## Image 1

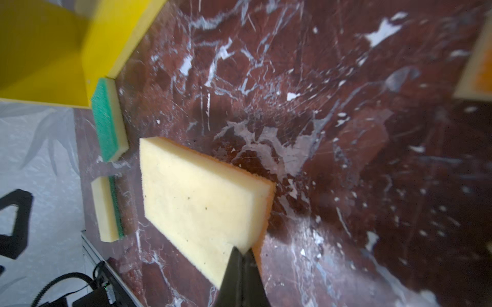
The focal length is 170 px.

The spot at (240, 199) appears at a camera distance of 3 in.
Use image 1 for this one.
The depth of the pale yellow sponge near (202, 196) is 4 in.
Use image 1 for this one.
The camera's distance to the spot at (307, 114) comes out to 4 in.
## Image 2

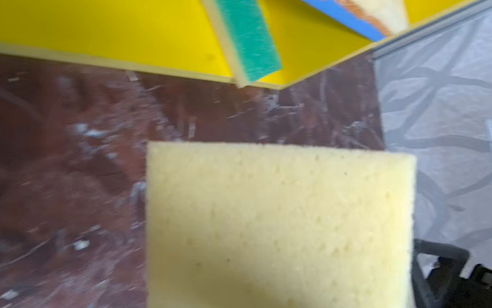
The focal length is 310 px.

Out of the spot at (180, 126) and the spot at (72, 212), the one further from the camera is the spot at (180, 126).
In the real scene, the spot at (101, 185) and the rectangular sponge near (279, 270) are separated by 7 in, point to point.
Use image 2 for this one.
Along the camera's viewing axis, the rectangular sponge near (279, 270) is 3 in out.
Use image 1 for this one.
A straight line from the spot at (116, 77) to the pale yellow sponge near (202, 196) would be 12 in long.
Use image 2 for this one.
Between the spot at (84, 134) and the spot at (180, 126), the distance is 3 in.
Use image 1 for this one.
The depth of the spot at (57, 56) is 13 in.
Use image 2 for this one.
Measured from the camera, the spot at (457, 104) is 27 in away.
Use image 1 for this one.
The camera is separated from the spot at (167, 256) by 9 in.
